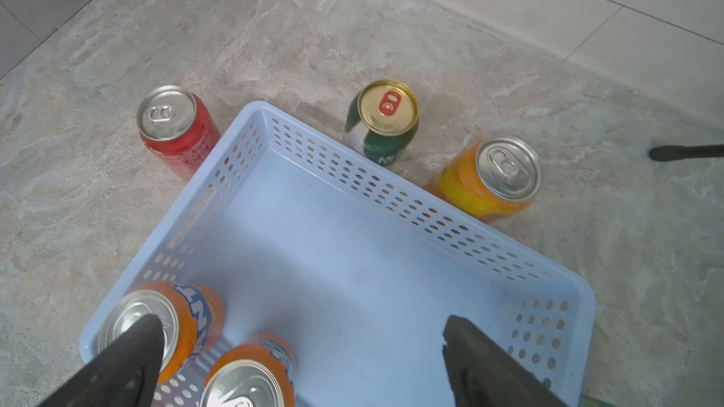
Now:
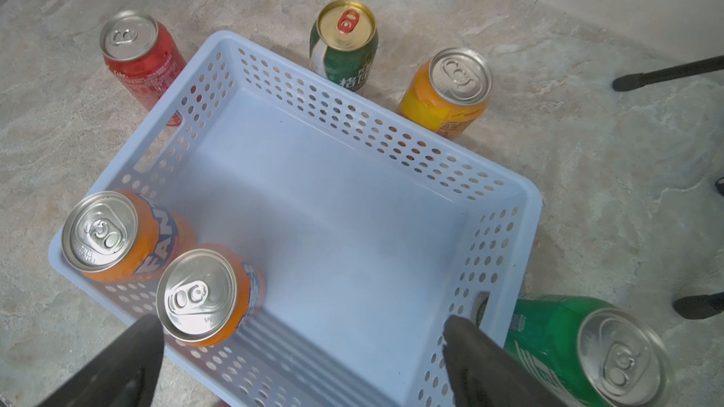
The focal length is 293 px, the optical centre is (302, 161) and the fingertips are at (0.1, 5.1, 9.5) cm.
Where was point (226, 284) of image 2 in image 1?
[270, 396]
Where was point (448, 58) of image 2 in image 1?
[494, 146]
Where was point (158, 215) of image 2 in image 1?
[196, 311]
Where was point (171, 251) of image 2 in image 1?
[205, 342]
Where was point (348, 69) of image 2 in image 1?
[388, 149]
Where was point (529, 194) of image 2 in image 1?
[582, 292]
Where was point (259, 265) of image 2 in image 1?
[289, 341]
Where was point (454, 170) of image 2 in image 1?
[496, 254]
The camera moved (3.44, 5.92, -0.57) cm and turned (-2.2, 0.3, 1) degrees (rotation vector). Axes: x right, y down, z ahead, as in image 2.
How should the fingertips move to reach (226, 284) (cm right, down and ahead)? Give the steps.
Same point in image 1: (270, 396)
Lens distortion: small
Corrected for the turn = (270, 396) rotated by (2.2, -0.3, -1) degrees = (273, 379)
Parallax in y = 379 - 284 = 95 px
Pixels from centre = 379 - 161 = 218 px
Depth = (focal length * move down - pixels from centre * move ahead) / parallax = (293 * 5.92 - 218 * (-0.57)) / 95 = (1734.56 - (-124.26)) / 95 = 1858.82 / 95 = 19.6 cm
Right of the camera: about -5.0 cm
Down from the camera: about 7.6 cm
Offset = (right, down, depth) - fingertips = (-5.0, 7.6, 19.6) - (0.1, 5.1, 9.5) = (-5.1, 2.5, 10.1) cm
Between the fingers? no
